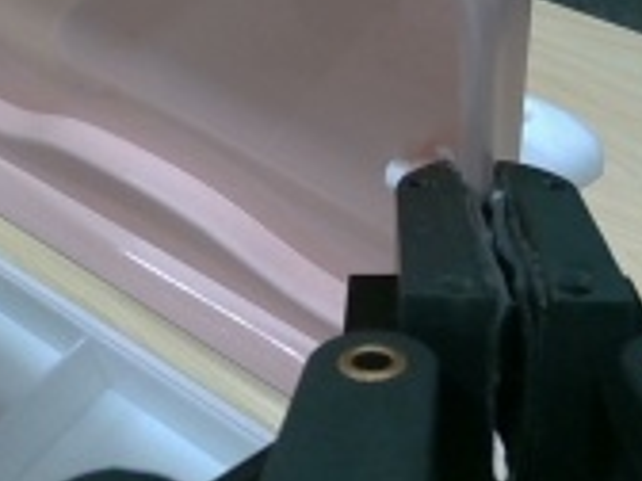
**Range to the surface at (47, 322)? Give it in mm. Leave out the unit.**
244

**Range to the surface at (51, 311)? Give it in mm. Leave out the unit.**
239

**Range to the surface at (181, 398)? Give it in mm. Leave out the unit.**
223

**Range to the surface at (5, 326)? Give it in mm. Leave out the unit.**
258

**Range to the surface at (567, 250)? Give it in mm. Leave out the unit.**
83

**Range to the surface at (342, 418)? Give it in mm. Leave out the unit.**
64

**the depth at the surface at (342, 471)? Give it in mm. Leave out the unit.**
59

